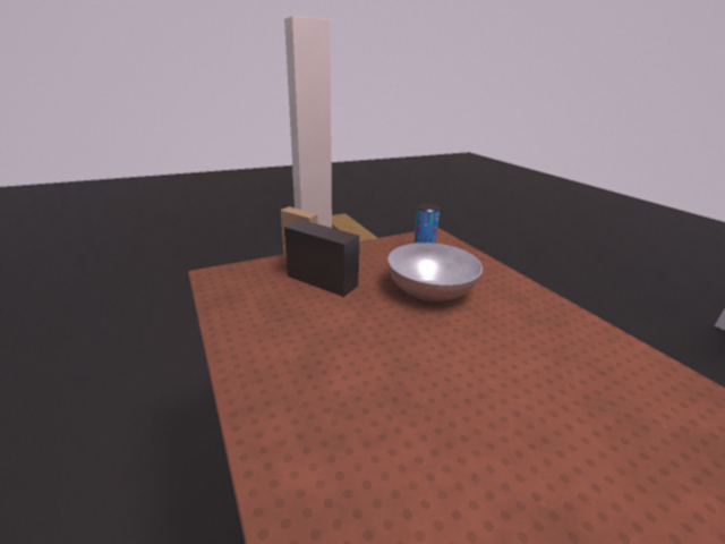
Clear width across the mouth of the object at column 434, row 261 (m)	0.187 m
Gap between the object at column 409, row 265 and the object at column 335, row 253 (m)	0.060 m
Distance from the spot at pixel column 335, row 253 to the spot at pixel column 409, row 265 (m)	0.195 m
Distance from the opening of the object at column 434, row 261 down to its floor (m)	0.067 m
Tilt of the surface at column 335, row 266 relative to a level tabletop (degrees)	90°
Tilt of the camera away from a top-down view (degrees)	62°
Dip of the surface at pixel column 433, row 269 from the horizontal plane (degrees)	40°
